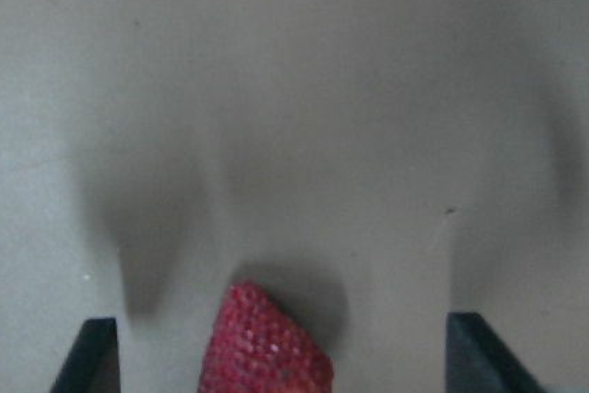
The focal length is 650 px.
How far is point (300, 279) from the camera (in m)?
0.159
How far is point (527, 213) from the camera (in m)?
0.157
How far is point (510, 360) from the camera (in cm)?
12.5
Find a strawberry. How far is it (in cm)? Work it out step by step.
Position in the image: (266, 376)
Opposite edges: (203, 360), (329, 360)
Apparent span = 329 - 203 = 126 px
True span ≈ 2.7 cm
Depth = focal length * true span / apparent span = 650 * 2.7 / 126 = 13.9 cm
